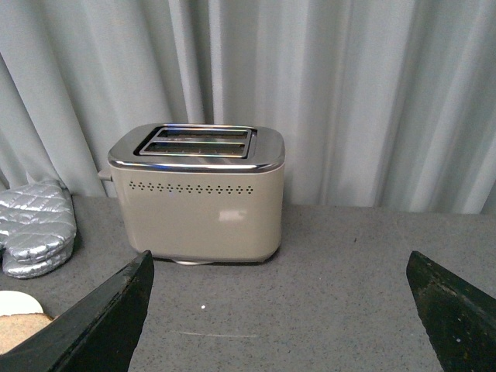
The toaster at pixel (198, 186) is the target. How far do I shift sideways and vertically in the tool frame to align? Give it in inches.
Left: 2.9 inches / down: 5.2 inches.
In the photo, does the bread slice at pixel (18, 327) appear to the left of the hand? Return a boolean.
True
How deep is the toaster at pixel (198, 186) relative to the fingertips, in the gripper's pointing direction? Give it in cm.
28.2 centimetres.
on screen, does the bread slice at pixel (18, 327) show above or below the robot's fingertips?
Below.
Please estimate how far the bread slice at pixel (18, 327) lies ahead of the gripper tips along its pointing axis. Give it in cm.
17.2 centimetres.
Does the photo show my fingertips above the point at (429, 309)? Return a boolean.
True.
